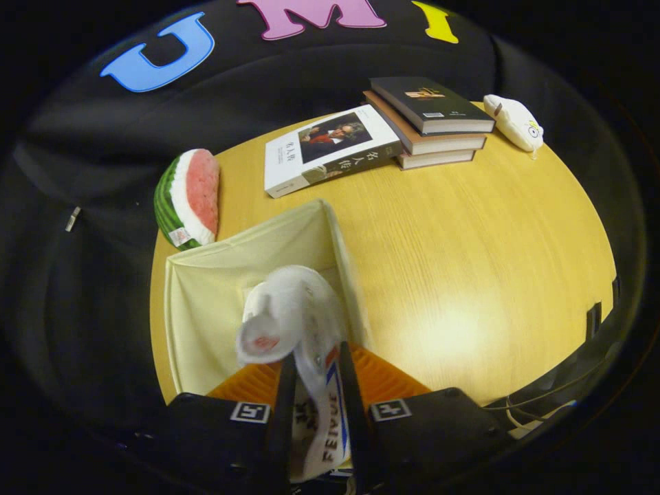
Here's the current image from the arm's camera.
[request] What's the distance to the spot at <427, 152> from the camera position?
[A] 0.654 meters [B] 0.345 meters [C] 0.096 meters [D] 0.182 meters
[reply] B
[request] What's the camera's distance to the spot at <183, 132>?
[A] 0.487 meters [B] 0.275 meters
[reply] A
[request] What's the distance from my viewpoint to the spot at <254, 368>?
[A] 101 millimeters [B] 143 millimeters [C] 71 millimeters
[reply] A
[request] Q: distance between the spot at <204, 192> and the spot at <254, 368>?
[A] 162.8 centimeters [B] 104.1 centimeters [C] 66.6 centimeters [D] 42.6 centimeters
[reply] D
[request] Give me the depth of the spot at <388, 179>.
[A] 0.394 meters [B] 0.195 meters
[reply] A
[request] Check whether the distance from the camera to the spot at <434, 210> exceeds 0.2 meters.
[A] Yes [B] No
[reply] A
